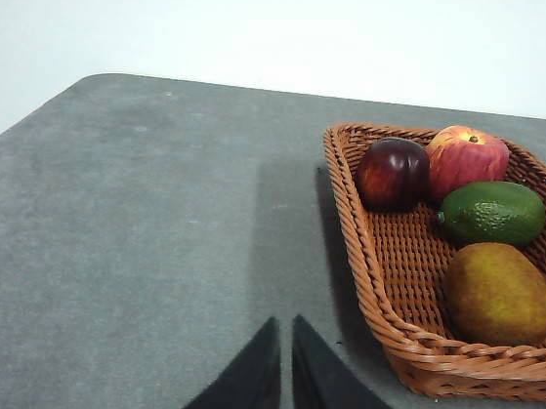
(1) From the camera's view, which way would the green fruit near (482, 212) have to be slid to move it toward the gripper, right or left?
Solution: Left.
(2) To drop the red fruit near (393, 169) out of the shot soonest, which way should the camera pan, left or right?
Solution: Left.
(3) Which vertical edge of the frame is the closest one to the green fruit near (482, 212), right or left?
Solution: Right.
